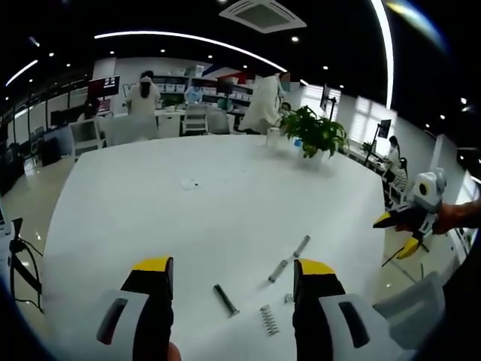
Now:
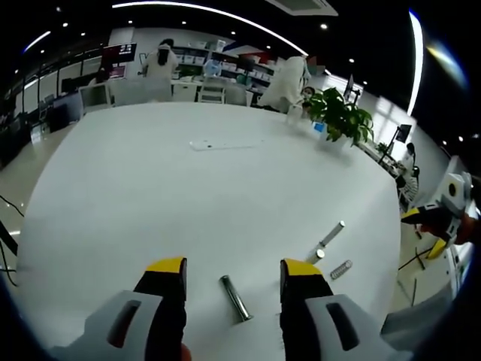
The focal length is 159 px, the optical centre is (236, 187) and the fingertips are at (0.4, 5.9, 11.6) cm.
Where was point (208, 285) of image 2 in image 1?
[205, 294]
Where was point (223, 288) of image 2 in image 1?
[217, 295]
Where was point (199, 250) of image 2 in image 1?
[196, 270]
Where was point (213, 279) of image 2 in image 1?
[207, 289]
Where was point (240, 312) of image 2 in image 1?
[230, 310]
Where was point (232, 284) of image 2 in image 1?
[223, 291]
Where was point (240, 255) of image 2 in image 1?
[229, 270]
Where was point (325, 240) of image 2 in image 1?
[298, 251]
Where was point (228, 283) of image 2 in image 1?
[219, 290]
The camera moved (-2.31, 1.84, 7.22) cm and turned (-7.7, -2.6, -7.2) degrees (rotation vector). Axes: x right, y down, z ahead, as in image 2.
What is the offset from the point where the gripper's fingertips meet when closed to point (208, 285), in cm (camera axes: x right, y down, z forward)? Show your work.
Match in image 1: (205, 294)
Lens distortion: too large to triangulate
Estimated depth ≈ 15.5 cm
Right of the camera ≈ -3.2 cm
Down from the camera ≈ 11.1 cm
From the fingertips = (right, down, depth) − fingertips = (-3.2, 11.1, 15.5) − (0.4, 5.9, 11.6) = (-3.6, 5.2, 3.9) cm
Is that point where the fingertips would close? no
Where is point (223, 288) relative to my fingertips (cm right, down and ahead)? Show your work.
Match in image 1: (217, 295)
Lens distortion: too large to triangulate
Estimated depth ≈ 15.6 cm
Right of the camera ≈ -1.5 cm
Down from the camera ≈ 11.5 cm
From the fingertips = (right, down, depth) − fingertips = (-1.5, 11.5, 15.6) − (0.4, 5.9, 11.6) = (-1.9, 5.6, 4.0) cm
Is that point where the fingertips would close? no
